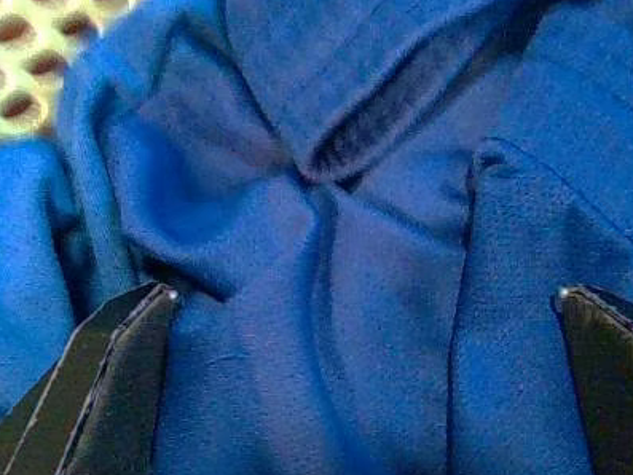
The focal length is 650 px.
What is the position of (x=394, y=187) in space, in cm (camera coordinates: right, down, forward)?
(1.4, -0.9, 11.5)

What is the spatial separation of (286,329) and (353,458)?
0.02 meters

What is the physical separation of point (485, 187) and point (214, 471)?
0.201 ft

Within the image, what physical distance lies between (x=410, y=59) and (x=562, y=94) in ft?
0.09

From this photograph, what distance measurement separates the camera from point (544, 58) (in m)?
0.12

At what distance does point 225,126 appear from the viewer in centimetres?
12.6

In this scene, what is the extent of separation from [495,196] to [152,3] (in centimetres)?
7.3

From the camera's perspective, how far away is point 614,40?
12.2cm

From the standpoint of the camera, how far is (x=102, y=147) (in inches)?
4.50

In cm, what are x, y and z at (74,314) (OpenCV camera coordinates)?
(-4.1, 1.3, 11.0)

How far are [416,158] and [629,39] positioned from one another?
0.05m

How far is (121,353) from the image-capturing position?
83mm

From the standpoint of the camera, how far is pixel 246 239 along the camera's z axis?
0.356 ft

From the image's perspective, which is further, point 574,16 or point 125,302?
point 574,16

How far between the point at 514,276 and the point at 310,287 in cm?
3.4

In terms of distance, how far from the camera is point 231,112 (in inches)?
4.96

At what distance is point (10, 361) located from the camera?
0.314 feet

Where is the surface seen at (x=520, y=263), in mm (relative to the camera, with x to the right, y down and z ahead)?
(33, 4, 107)

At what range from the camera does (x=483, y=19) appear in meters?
0.12
